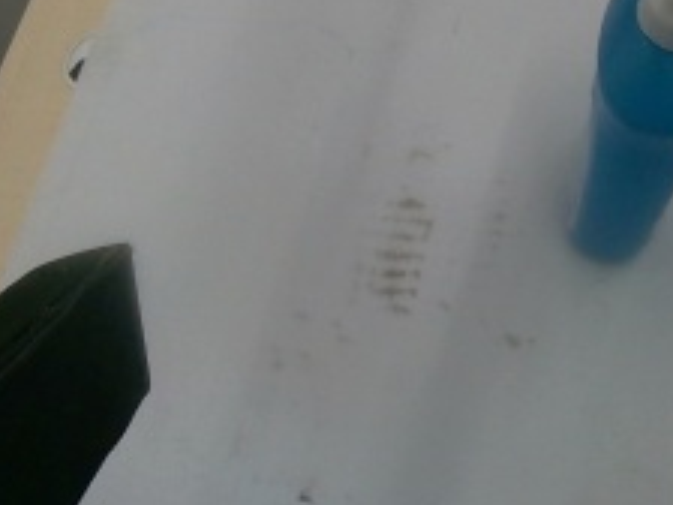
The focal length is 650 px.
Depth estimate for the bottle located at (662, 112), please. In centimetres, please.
21.7 cm
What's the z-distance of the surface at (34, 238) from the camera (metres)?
0.461 m
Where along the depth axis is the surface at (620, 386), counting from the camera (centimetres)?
34.2 cm
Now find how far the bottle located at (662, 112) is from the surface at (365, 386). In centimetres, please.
22.3 cm
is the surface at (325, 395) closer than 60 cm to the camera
yes
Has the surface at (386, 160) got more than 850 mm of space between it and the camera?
no
